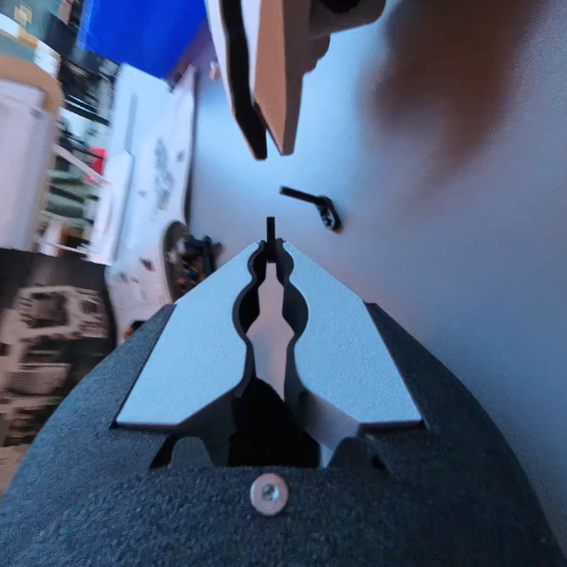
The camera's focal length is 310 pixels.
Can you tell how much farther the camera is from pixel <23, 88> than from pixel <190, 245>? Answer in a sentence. Subtracting the depth of pixel <190, 245> from that of pixel <23, 88> gives 15.7 cm.
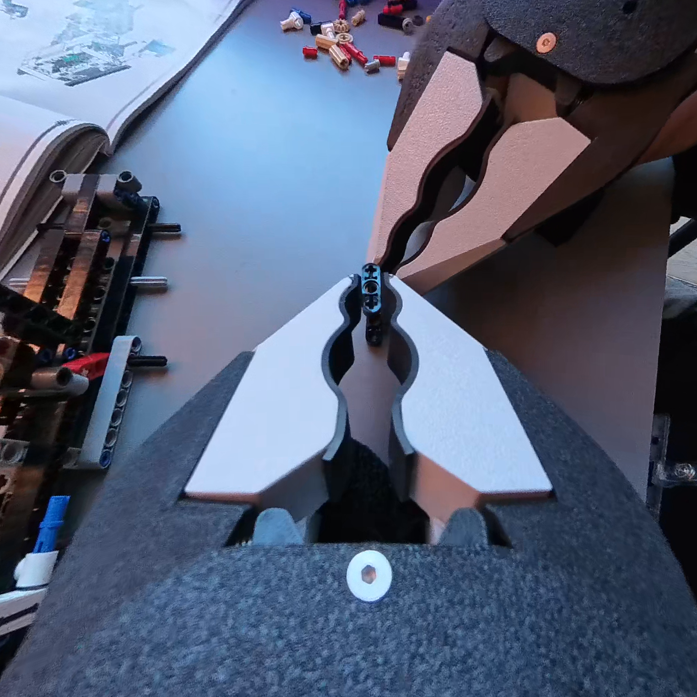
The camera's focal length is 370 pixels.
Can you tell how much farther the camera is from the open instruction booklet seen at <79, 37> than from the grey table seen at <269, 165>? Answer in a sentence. Subtracting the depth of the grey table seen at <269, 165> from that of the open instruction booklet seen at <79, 37> gives 4.0 cm.
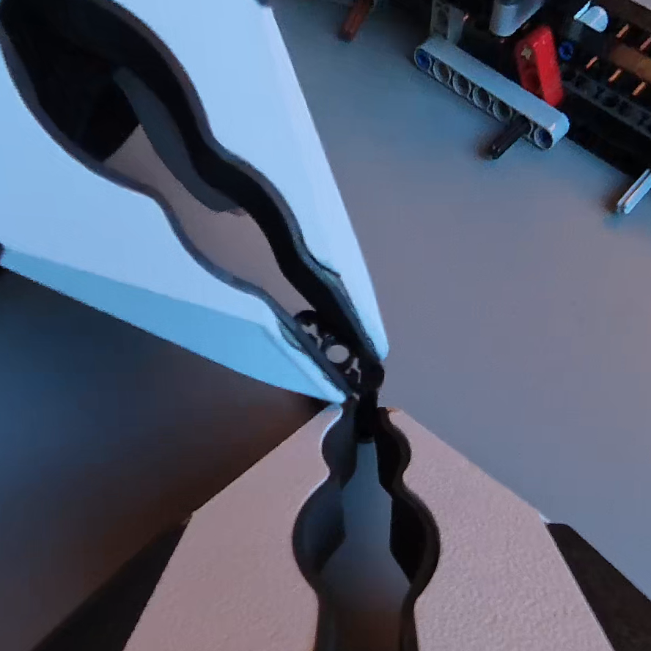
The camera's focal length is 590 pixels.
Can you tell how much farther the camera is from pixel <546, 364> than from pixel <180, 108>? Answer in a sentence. Subtracting the depth of pixel <180, 108> from that of pixel <546, 364> gives 4.1 cm.
